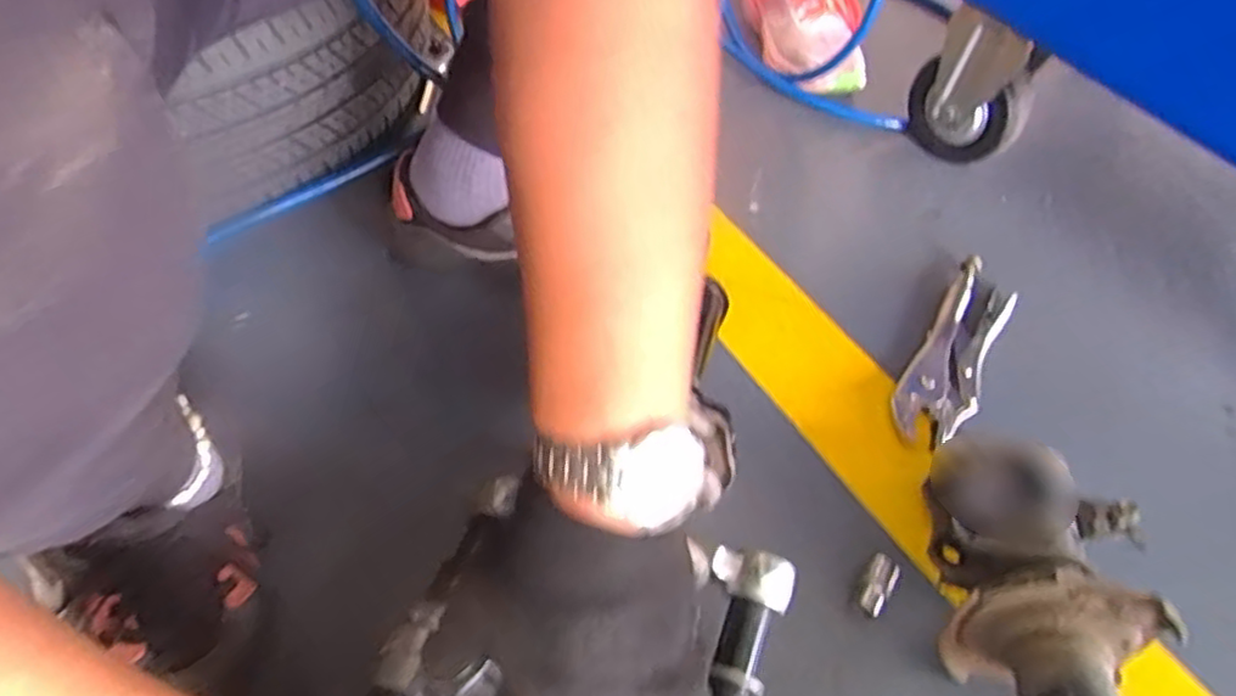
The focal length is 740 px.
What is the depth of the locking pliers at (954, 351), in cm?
64.4
